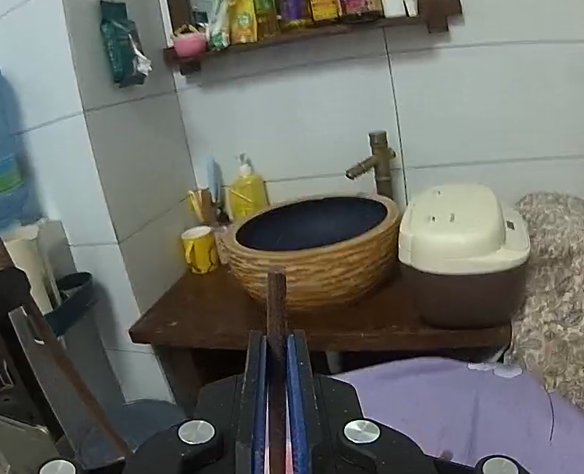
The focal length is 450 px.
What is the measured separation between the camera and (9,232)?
0.802 metres

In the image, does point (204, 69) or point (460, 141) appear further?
point (204, 69)

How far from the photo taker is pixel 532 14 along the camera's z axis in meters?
0.892

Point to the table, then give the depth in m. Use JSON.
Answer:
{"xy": [530, 453], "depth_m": 0.444}

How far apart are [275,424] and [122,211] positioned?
37.00 inches

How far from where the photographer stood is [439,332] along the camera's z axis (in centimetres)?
74.5

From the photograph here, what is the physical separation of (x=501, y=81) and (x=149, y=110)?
2.924ft

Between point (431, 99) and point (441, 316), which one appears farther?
point (431, 99)

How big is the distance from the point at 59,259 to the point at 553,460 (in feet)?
3.403

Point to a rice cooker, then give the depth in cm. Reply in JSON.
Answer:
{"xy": [464, 249], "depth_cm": 66.3}

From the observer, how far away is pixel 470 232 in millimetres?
666

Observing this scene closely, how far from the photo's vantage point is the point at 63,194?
937 mm

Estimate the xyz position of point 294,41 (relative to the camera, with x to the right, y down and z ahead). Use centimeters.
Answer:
(0.8, -50.0, 107.1)

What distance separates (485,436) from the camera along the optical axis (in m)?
0.488

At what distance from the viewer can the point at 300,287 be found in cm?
83.1

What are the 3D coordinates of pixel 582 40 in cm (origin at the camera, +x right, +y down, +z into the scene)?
(73.7, -48.7, 87.5)

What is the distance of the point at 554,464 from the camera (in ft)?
1.361

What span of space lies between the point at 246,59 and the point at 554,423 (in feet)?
3.509

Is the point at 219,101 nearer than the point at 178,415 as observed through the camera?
No
